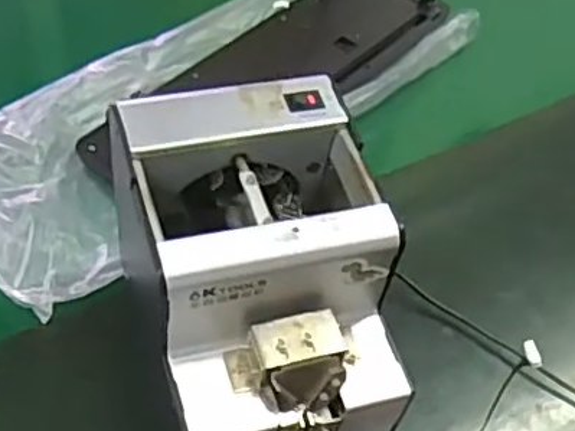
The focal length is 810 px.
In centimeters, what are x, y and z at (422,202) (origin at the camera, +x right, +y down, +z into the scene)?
(10.1, -0.7, 61.6)

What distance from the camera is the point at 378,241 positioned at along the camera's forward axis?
16.32 inches

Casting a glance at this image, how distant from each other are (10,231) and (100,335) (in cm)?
9.4

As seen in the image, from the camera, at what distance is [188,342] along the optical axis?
16.67 inches

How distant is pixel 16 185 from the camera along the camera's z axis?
0.570m

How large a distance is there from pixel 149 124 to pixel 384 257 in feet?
0.465

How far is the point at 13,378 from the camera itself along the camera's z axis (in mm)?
493

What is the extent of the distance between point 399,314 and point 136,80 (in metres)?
0.286

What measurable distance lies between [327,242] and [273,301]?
4.6cm

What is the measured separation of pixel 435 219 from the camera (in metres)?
0.610

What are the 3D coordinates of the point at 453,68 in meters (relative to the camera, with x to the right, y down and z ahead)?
(0.227, -0.195, 1.164)

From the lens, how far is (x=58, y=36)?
1.267 metres

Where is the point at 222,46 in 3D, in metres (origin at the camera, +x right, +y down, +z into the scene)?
(-0.055, -0.137, 0.710)

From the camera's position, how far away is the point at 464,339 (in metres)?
0.551

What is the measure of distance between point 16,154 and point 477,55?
76.1 centimetres

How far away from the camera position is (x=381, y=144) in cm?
111.0

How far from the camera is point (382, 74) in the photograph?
2.298ft
